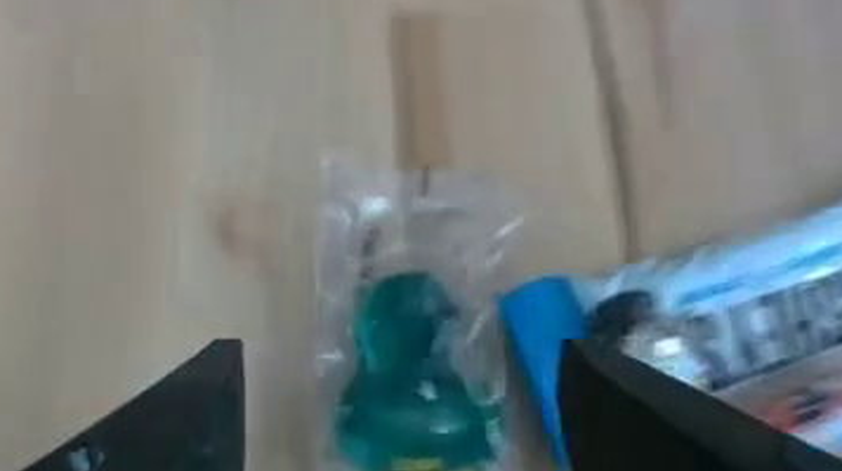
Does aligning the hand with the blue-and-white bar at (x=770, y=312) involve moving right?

yes

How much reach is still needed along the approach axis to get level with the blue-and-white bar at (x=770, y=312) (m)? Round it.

0.03 meters

